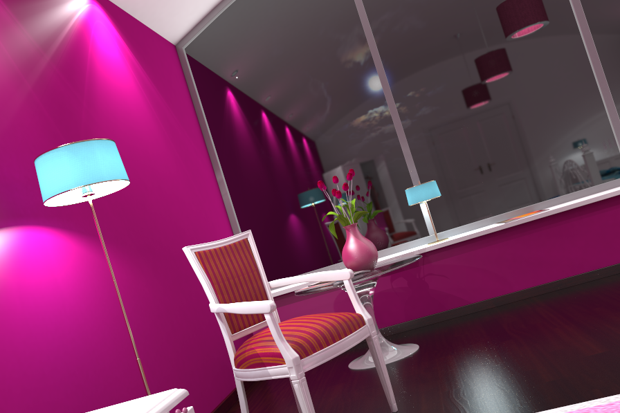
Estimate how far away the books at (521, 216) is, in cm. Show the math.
Endpoints: (497, 223), (545, 208)
True size ≈ 33.2 cm
Apparent size = sqrt((545 - 497)^2 + (223 - 208)^2) = 50 px
Focal length ≈ 610 px
Distance = focal length * true size / apparent size = 610 * 33.2 / 50 = 405.0 cm
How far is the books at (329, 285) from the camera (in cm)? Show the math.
Endpoints: (295, 292), (363, 276)
True size ≈ 39.5 cm
Apparent size = sqrt((363 - 295)^2 + (292 - 276)^2) = 70 px
Distance = focal length * true size / apparent size = 610 * 39.5 / 70 = 344.2 cm
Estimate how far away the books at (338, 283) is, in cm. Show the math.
Endpoints: (311, 286), (370, 270)
True size ≈ 34.6 cm
Apparent size = sqrt((370 - 311)^2 + (286 - 270)^2) = 61 px
Distance = focal length * true size / apparent size = 610 * 34.6 / 61 = 346.0 cm
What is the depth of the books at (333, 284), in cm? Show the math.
Endpoints: (295, 295), (365, 276)
True size ≈ 40.9 cm
Apparent size = sqrt((365 - 295)^2 + (295 - 276)^2) = 73 px
Distance = focal length * true size / apparent size = 610 * 40.9 / 73 = 341.8 cm
